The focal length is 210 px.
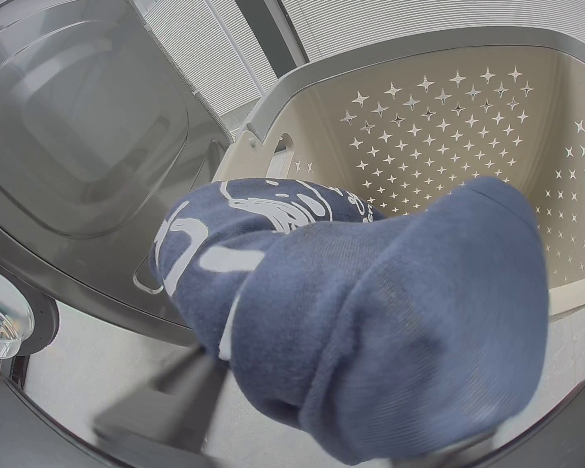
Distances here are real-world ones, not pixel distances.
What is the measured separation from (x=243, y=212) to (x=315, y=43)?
0.728 metres

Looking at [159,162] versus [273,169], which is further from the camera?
[159,162]

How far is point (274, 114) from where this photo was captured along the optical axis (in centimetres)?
18.3

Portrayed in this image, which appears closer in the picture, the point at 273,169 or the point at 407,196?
the point at 273,169

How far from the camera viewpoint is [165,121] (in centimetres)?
26.5

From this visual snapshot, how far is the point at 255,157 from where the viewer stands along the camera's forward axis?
0.513 ft

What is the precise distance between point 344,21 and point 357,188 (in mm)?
567

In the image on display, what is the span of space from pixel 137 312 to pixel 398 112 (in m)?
0.404

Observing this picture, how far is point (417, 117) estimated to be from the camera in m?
0.215

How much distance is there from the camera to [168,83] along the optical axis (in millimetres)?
263

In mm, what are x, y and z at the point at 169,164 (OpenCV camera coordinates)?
(-183, -100, 276)

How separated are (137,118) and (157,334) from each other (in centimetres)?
29.7

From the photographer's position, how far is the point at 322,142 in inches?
10.01

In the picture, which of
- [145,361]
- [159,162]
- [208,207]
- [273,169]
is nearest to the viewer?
[208,207]

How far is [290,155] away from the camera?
205 millimetres

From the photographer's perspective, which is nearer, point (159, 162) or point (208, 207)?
point (208, 207)

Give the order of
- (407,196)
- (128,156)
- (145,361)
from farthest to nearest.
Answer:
(145,361) > (407,196) > (128,156)

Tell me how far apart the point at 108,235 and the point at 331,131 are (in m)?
0.299

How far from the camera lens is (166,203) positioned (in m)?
0.271

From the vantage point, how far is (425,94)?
0.189m

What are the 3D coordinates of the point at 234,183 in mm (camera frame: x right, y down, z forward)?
(-29, -25, 101)

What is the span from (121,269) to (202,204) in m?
0.213

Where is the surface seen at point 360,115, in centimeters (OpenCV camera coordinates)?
(8.5, -14.5, 23.1)
